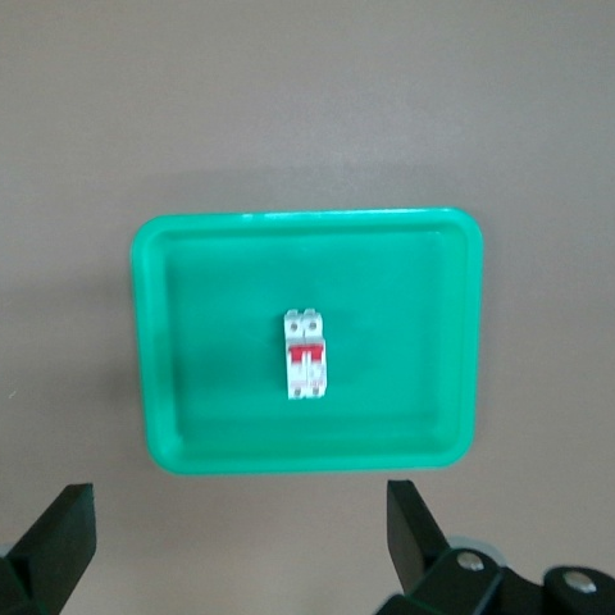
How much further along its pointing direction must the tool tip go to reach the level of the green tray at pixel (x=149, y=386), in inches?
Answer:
It's 13.2 inches.
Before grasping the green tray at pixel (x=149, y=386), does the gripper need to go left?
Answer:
Yes
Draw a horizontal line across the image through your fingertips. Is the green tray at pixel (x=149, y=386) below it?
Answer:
No.
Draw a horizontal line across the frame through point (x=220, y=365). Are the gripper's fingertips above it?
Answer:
No.
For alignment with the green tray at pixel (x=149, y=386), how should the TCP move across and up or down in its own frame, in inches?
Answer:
Move the gripper 4.4 inches to the left and 2.3 inches down.
